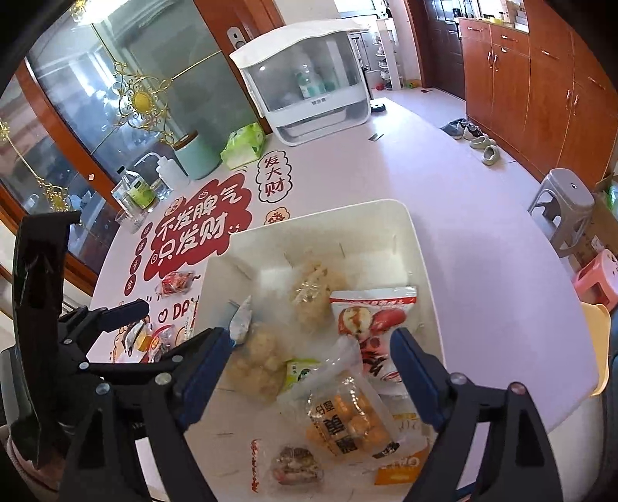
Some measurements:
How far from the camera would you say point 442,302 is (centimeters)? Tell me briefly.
Approximately 24.6 cm.

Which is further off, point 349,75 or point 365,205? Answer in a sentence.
Point 349,75 is further away.

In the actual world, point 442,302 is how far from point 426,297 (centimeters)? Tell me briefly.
Just about 8.6 cm.

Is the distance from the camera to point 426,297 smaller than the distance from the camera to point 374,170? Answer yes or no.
Yes

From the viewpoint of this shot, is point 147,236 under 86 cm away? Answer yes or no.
Yes

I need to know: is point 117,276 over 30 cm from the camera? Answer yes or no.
Yes

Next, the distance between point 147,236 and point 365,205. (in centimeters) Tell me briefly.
Close to 63.5 cm.

